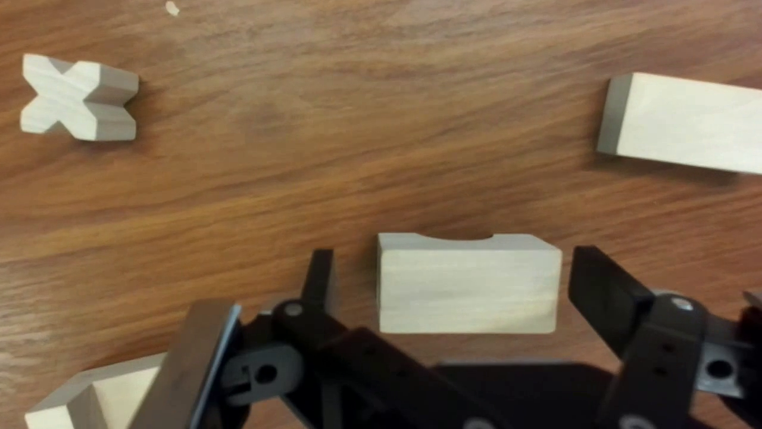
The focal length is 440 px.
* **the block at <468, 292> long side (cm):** 6.4
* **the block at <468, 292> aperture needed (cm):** 3.3
